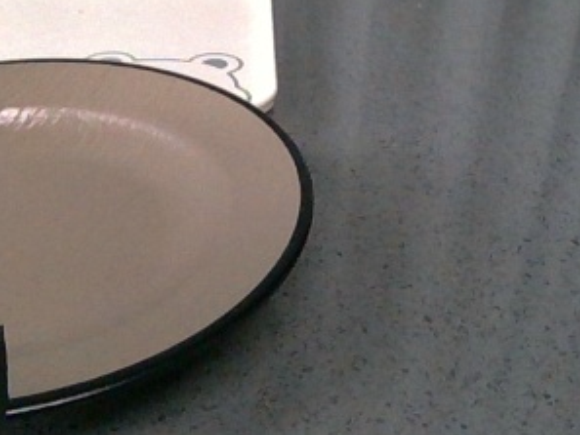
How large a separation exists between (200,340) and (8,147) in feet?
0.595

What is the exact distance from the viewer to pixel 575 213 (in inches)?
14.66

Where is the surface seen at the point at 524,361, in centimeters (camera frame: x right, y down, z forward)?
(8.3, 5.1, 28.6)

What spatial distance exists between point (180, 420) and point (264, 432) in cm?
2.7

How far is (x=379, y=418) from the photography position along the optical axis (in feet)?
0.852

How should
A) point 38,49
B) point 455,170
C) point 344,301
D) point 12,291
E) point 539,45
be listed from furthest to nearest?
point 539,45 > point 38,49 > point 455,170 > point 344,301 > point 12,291

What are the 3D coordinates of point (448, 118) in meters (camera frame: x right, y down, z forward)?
(0.091, -0.058, 0.453)

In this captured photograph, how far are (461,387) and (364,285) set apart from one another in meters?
0.062

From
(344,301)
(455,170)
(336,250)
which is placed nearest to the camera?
(344,301)

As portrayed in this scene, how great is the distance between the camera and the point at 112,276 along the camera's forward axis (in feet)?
0.939

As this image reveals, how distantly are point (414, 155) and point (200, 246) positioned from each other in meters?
0.166

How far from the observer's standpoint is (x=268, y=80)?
461 millimetres

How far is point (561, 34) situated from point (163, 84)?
0.355 metres

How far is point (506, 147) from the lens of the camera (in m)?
0.425

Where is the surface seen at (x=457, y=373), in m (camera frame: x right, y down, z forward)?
(0.058, 0.054, 0.278)

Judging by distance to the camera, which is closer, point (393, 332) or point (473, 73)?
point (393, 332)

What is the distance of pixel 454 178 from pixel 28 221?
207 mm

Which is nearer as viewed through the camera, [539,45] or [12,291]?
[12,291]

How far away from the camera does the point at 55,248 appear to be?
297 millimetres

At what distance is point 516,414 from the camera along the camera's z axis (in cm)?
26.4

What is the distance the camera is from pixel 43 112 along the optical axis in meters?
0.357

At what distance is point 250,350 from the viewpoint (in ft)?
0.926

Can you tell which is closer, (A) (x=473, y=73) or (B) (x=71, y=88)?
(B) (x=71, y=88)
